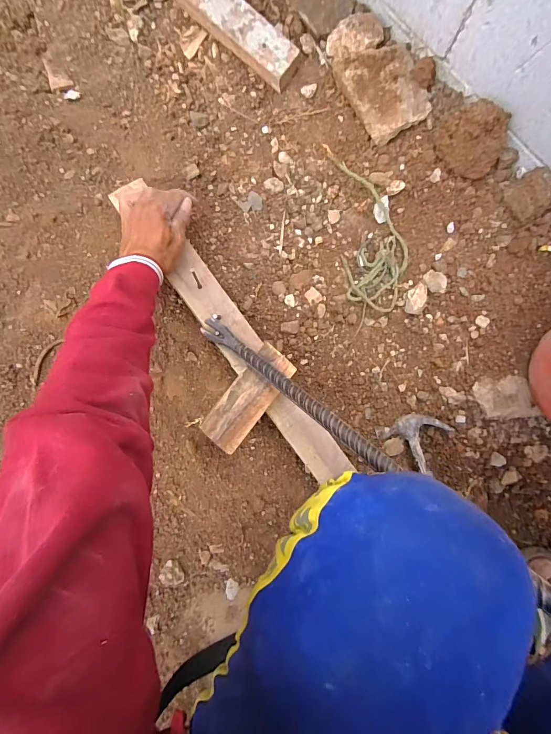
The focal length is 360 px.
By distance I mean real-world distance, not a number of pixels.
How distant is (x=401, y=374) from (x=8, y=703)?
0.543 m

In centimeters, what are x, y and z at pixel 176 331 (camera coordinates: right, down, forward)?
(-15.1, -5.4, 54.1)

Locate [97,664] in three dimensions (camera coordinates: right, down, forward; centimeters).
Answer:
(-8.2, 13.7, 16.4)

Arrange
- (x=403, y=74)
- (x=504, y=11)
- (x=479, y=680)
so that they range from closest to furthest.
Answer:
(x=479, y=680), (x=504, y=11), (x=403, y=74)

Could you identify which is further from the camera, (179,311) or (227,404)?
(179,311)

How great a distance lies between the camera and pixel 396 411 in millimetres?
581

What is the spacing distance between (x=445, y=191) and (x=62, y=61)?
64.4 centimetres

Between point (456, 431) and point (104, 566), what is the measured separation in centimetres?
53.8

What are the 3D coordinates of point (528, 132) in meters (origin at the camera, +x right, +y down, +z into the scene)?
(0.371, -0.344, 0.523)

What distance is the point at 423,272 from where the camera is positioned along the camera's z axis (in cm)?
59.1

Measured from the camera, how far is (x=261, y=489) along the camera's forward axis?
1.803 feet

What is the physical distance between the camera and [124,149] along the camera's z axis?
0.558 m

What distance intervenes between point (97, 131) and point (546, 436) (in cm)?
86.7

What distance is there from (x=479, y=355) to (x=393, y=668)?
50.8cm

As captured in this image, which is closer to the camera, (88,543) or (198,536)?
(88,543)

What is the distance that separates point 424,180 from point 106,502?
632 mm

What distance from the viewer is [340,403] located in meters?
0.570

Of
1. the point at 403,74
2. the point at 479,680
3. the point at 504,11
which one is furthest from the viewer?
the point at 403,74

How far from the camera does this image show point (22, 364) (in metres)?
0.469

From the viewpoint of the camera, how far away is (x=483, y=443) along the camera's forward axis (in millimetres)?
574

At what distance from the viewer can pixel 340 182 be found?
1.938 ft

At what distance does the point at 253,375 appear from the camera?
1.570 ft

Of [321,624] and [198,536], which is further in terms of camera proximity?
[198,536]
